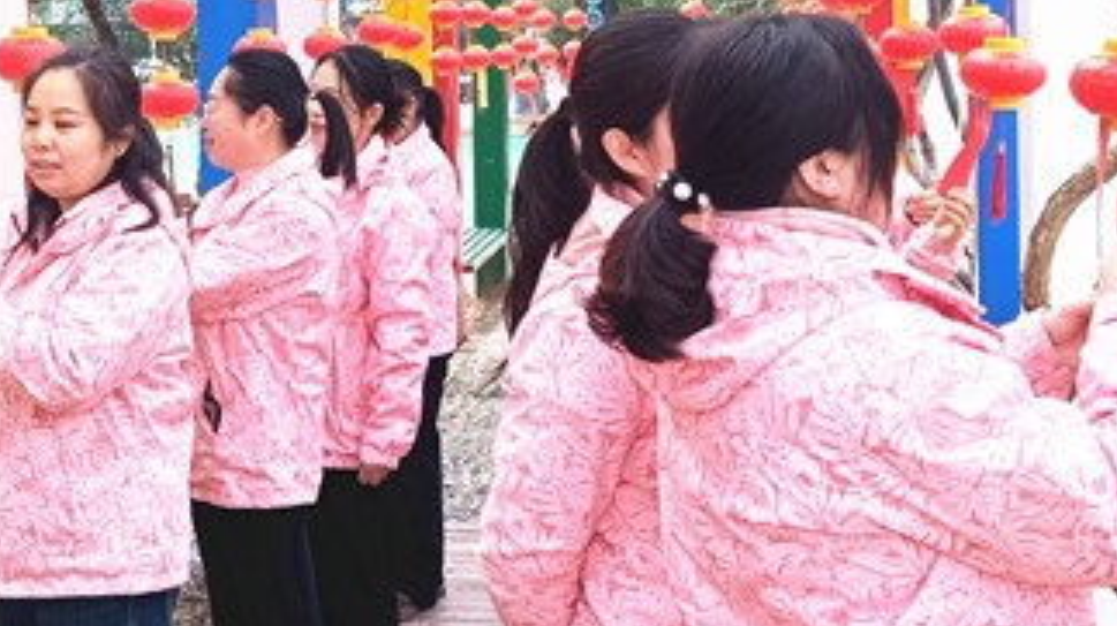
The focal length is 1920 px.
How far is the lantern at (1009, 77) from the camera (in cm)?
397.0
